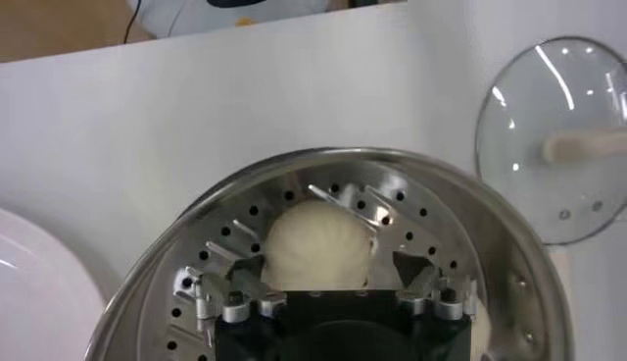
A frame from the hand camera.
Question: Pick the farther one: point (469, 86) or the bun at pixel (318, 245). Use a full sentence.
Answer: Of point (469, 86) and the bun at pixel (318, 245), the one sitting further away is point (469, 86).

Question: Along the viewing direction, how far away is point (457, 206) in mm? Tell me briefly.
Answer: The camera sees point (457, 206) at a depth of 247 mm.

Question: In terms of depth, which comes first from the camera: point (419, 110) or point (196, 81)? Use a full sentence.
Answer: For point (419, 110) versus point (196, 81), closer to the camera is point (196, 81).

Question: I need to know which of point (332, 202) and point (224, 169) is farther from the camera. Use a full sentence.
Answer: In terms of distance to the camera, between point (332, 202) and point (224, 169) the larger belongs to point (224, 169).

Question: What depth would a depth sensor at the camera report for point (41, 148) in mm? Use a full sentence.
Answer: Relative to the camera, point (41, 148) sits at a depth of 332 mm.

